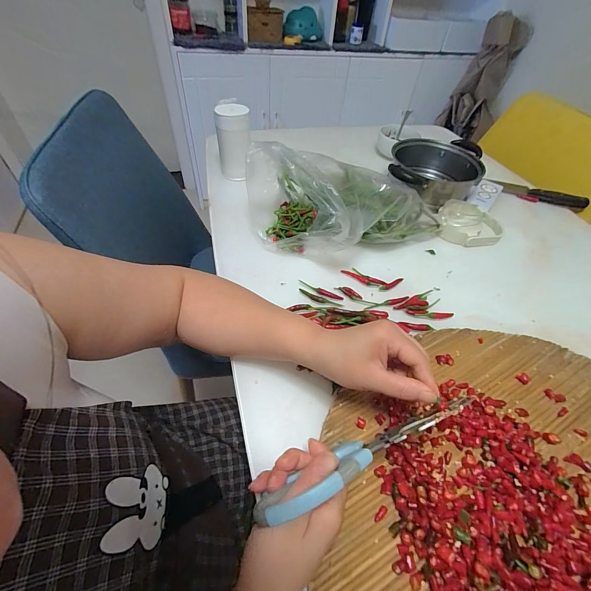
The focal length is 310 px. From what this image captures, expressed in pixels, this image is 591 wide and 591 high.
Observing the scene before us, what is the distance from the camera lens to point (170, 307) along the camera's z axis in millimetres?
363

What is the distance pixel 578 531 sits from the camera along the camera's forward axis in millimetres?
282

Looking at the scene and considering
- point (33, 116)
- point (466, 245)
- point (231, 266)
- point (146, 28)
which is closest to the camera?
point (231, 266)

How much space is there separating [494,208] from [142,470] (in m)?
0.761

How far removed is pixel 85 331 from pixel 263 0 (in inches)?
62.08

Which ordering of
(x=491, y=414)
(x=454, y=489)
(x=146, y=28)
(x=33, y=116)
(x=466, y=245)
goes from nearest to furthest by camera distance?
(x=454, y=489)
(x=491, y=414)
(x=466, y=245)
(x=146, y=28)
(x=33, y=116)

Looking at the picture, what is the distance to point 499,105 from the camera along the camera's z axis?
1.542 metres

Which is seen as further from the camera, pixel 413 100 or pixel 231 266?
pixel 413 100

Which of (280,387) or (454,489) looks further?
(280,387)

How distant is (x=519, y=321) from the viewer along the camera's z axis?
467mm

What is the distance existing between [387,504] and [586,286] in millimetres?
521

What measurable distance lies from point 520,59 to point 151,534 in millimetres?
2101

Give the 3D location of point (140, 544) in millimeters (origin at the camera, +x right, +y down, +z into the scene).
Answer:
(-128, 206, 259)

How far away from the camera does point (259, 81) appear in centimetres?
140.1

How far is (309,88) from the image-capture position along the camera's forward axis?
4.967 feet

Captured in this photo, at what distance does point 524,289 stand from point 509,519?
1.213 ft

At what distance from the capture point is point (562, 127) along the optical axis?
0.713 meters

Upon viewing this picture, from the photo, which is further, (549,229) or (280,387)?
(549,229)

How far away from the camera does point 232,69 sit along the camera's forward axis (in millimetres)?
1321

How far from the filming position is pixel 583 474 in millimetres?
317

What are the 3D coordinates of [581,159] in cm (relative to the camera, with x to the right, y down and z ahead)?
(63.6, -30.1, 67.1)

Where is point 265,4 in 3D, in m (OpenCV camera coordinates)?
(-0.123, -1.204, 1.263)

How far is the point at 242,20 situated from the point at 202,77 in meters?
0.279
